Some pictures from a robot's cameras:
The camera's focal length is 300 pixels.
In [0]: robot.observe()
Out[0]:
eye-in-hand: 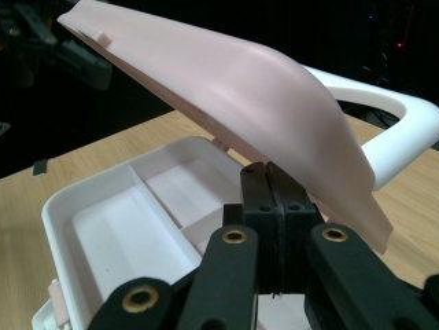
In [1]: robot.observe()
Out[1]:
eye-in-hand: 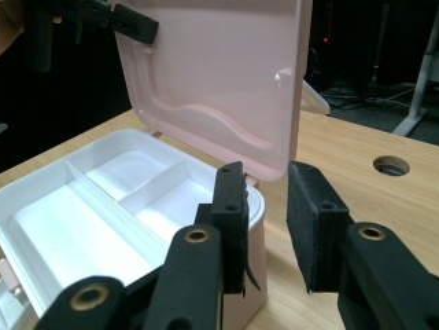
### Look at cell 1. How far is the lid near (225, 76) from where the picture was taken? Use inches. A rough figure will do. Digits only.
10

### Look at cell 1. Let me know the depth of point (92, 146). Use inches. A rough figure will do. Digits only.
13

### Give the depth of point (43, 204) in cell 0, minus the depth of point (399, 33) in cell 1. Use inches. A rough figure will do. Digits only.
-52

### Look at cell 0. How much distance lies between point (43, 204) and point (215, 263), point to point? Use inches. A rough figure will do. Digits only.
19

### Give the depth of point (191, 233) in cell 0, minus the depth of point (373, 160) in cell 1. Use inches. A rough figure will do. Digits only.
-9

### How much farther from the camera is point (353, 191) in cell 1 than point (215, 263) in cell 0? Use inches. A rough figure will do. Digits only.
13

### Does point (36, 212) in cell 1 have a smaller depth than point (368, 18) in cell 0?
yes

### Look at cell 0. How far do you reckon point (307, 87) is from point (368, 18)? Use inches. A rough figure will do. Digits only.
64

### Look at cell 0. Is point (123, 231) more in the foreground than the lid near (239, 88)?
no

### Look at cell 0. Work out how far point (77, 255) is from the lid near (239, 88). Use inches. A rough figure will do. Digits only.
9

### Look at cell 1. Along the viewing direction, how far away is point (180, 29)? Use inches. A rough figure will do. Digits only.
11

